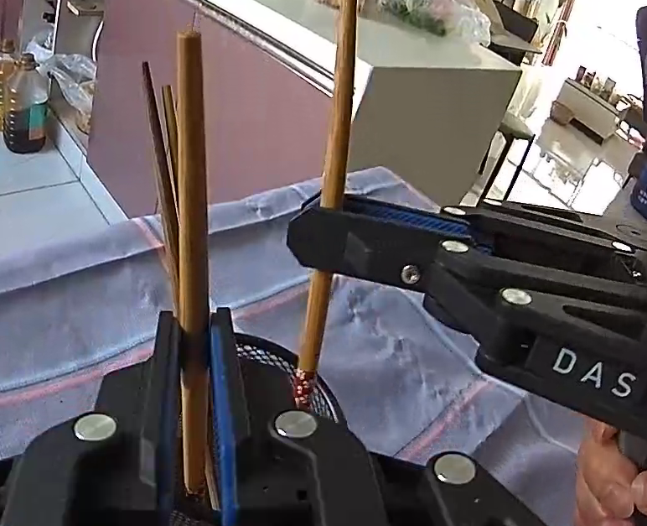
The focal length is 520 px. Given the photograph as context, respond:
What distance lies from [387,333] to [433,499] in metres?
0.330

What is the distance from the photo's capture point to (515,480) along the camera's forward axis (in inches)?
12.93

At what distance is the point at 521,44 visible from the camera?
2.236m

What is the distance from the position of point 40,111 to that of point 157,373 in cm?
175.0

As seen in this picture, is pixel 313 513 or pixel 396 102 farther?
pixel 396 102

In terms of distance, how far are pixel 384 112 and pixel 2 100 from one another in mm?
1419

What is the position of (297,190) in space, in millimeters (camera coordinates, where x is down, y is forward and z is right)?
(-69, 497, -25)

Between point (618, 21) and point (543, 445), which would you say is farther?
point (618, 21)

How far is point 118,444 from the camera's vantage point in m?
0.077

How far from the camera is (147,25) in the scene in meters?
1.017

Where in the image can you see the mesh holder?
(321, 390)

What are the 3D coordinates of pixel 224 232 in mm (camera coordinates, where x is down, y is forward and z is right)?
(-24, 409, -80)

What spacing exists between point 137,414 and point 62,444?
0.054ft

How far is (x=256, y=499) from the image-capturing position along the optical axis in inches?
2.90

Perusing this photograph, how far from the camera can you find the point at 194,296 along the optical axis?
11.6 cm

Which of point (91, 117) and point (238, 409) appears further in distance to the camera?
point (91, 117)

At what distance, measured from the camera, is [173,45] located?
0.967m

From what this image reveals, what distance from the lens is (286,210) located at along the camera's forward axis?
0.464 meters
